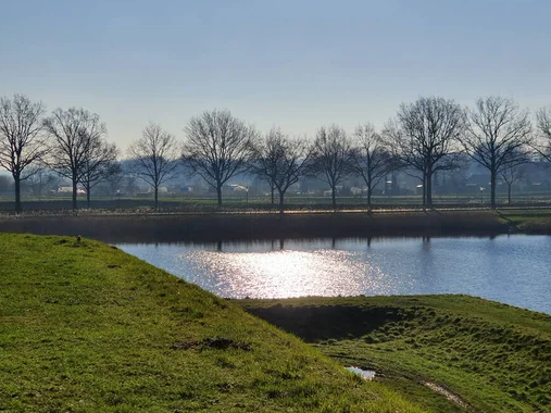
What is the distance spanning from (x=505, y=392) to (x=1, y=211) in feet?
214

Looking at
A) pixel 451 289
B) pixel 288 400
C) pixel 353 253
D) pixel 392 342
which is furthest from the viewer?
pixel 353 253

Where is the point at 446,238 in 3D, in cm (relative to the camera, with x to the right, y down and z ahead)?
(1691, 320, 5760)

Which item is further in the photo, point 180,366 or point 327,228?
point 327,228

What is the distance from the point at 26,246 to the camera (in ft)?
72.6

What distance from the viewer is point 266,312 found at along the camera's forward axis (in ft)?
77.3

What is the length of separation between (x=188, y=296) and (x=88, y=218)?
48.2m

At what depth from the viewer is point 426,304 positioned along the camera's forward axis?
23336 millimetres

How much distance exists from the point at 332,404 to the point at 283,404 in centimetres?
77

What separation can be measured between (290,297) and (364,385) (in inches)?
671

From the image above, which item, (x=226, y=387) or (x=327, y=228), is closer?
(x=226, y=387)

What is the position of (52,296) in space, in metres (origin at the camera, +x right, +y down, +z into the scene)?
(-5.89, 2.37, 15.01)

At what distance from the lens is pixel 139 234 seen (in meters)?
57.5

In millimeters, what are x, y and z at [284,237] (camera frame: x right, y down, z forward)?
(877, 3159, 58533)

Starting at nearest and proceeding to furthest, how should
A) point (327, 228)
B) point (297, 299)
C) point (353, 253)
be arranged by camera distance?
point (297, 299) → point (353, 253) → point (327, 228)

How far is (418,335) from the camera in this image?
2056 centimetres

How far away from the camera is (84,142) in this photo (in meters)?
77.3

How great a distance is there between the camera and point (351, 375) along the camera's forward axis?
37.2 feet

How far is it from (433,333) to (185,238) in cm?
3885

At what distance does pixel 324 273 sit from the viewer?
36126 millimetres

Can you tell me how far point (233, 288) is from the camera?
3112cm

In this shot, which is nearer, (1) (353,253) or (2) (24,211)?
(1) (353,253)

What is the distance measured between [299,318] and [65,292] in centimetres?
1028
